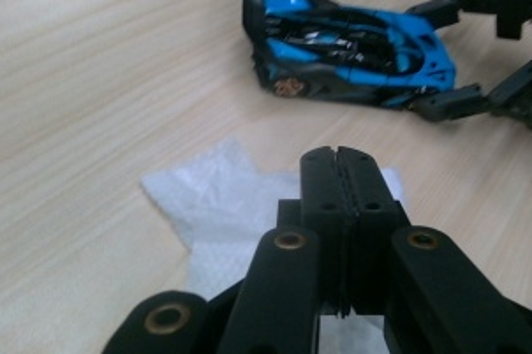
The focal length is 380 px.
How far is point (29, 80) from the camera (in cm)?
19.0
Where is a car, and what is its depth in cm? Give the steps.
Location: (337, 53)
Edges: (331, 98), (358, 7)
Span in pixels = √((358 - 331)² + (98 - 7)²) = 95 px
Actual span ≈ 6.1 cm
Depth = focal length · actual span / span in pixels = 380 · 6.1 / 95 = 24.4 cm
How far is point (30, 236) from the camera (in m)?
0.164
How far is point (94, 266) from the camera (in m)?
0.167
